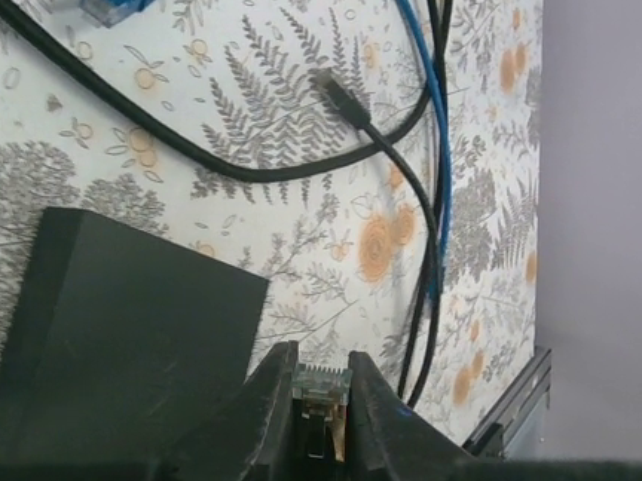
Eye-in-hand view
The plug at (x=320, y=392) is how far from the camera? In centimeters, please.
Roughly 12.2 cm.

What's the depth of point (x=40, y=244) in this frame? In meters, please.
Close to 0.200 m.

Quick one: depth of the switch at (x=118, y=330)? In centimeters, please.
The switch at (x=118, y=330) sits about 20.4 cm away.

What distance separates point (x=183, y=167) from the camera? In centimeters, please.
25.6 cm from the camera.

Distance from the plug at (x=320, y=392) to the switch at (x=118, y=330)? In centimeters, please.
My estimate is 10.8 cm.

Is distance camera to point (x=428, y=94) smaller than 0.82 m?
Yes.

